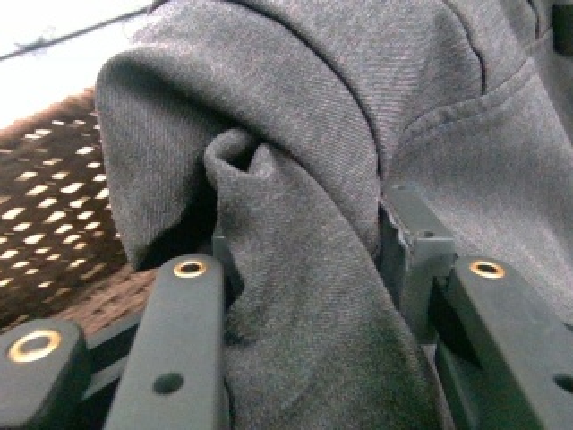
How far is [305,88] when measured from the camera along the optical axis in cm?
8.8

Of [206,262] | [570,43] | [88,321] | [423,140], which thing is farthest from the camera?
[88,321]

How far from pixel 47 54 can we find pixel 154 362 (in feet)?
5.036

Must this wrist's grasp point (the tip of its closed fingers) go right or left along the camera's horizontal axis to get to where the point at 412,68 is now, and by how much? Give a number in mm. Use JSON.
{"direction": "right", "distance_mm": 23}

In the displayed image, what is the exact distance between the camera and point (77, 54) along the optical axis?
1285 millimetres

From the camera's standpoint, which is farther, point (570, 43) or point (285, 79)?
point (570, 43)

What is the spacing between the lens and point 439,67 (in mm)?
122

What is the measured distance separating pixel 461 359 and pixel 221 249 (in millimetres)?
52

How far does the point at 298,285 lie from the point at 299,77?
0.046m

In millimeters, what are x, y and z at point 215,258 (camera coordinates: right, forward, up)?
(-15, 86, -10)

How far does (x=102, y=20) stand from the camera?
54.32 inches

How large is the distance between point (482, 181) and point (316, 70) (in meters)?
0.085

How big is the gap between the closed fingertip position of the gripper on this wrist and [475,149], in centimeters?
6.6

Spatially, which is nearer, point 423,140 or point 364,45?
point 364,45

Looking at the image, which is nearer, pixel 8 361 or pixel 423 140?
pixel 8 361

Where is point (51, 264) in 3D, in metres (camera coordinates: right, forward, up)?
(-0.133, 0.221, -0.028)

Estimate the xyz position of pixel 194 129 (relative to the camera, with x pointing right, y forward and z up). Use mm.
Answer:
(-21, 90, 20)

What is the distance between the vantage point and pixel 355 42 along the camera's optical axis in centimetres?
9.5

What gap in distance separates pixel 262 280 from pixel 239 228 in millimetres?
12

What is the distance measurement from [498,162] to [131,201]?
12.9 cm

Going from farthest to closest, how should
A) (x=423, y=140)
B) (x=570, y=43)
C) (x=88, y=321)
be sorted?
(x=88, y=321) > (x=570, y=43) > (x=423, y=140)

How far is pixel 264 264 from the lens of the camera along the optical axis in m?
0.082

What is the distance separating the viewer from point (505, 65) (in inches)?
5.50

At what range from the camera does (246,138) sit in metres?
0.088

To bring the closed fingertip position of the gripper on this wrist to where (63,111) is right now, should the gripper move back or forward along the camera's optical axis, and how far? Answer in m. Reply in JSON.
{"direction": "forward", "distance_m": 0.064}

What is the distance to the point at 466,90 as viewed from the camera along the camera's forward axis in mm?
129

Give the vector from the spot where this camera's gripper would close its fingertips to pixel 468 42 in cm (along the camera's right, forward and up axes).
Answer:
(4.9, 1.6, 5.9)
